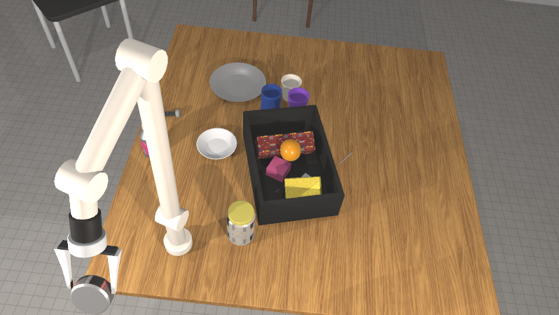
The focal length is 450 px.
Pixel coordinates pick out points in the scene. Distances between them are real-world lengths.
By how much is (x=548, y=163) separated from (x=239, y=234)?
2.08m

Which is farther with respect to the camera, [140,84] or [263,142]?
[263,142]

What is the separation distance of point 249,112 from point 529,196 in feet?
5.65

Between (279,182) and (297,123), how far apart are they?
24.4cm

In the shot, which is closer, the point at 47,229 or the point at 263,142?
the point at 263,142

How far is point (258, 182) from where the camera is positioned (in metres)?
1.36

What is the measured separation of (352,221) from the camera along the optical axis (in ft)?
4.73

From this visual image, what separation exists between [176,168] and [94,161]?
2.342 feet

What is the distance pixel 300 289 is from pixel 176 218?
1.363ft

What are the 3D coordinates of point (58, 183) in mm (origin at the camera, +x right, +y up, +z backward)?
(-403, -47, -812)

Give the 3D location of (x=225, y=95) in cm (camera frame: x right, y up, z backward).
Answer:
(-20.8, 24.2, -173.3)

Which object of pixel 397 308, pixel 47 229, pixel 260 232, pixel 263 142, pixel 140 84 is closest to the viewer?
pixel 140 84

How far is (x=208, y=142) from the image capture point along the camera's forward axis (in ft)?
5.23

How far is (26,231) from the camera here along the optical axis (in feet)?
6.88

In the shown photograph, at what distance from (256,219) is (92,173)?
27.13 inches

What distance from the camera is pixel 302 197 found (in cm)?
134.3

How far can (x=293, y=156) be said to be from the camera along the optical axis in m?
1.44

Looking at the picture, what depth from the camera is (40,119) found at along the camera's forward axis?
2.50 m

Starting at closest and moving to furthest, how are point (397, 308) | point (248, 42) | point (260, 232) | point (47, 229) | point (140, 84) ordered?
1. point (140, 84)
2. point (397, 308)
3. point (260, 232)
4. point (248, 42)
5. point (47, 229)

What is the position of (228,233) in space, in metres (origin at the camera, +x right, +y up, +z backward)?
(-0.152, -0.229, -1.342)

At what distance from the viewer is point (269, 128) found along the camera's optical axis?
1.61 m

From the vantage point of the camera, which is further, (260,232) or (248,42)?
(248,42)

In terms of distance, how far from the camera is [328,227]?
1.42 meters
